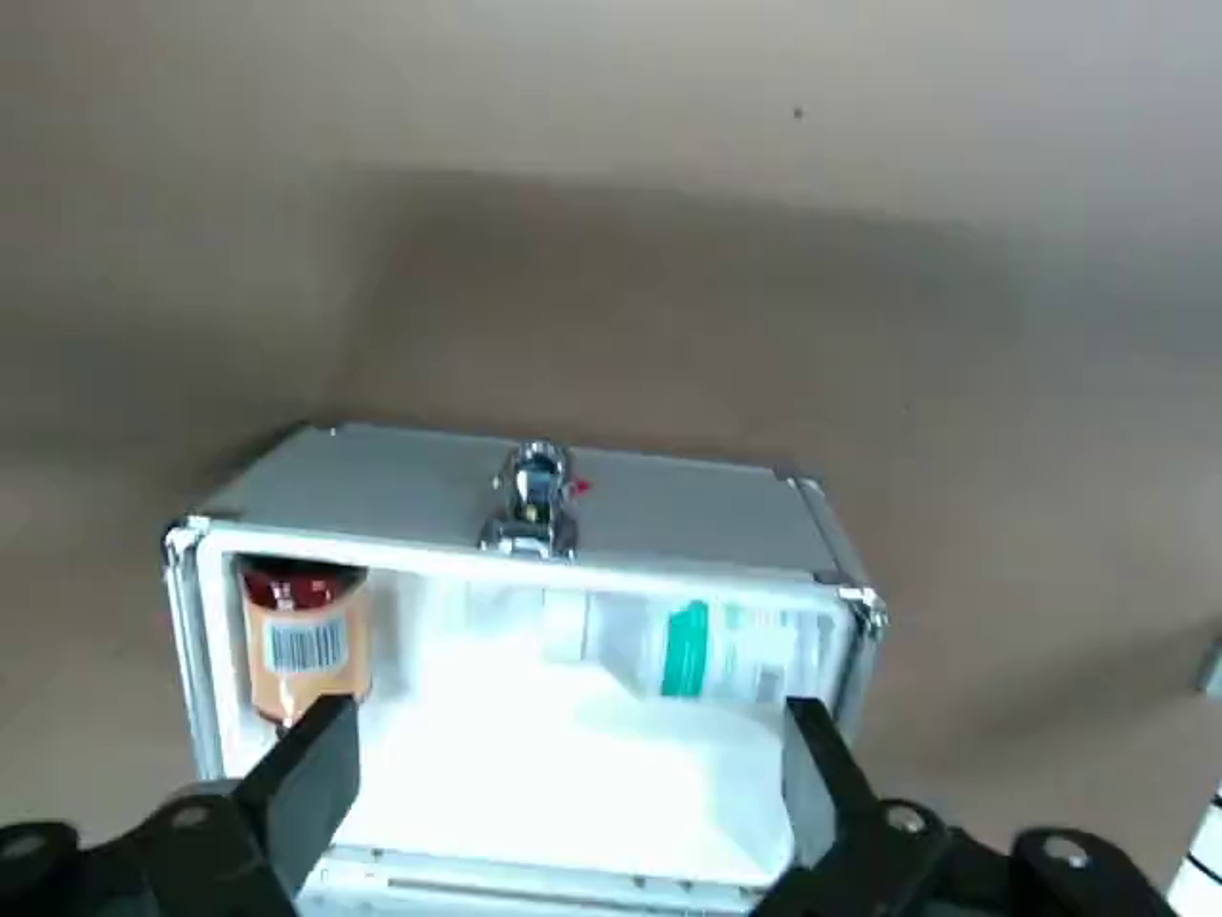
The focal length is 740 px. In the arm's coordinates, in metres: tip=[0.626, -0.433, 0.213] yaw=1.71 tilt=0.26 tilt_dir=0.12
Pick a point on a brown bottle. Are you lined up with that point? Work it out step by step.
Brown bottle: pixel (308, 606)
Spot straight below the gripper: (606, 406)
Error right in the image ≈ -0.102 m
Error up in the image ≈ -0.036 m
Image right, in the arm's axes = (cos(yaw), sin(yaw)) = (cos(1.71), sin(1.71)) = (-0.139, 0.990)
Image up, in the arm's axes = (-sin(yaw), cos(yaw)) = (-0.990, -0.139)
Move = error right × image right + error up × image up = -0.102 × (-0.139, 0.990) + (-0.036) × (-0.990, -0.139) = (0.050, -0.096) m
New position = tip + move = (0.626, -0.433) + (0.050, -0.096) = (0.676, -0.529) m
Length of the move = √(0.050² + (-0.096)²) = 0.108 m
Lined up (within 0.02 m)? 0.108 ≥ 0.02, so no
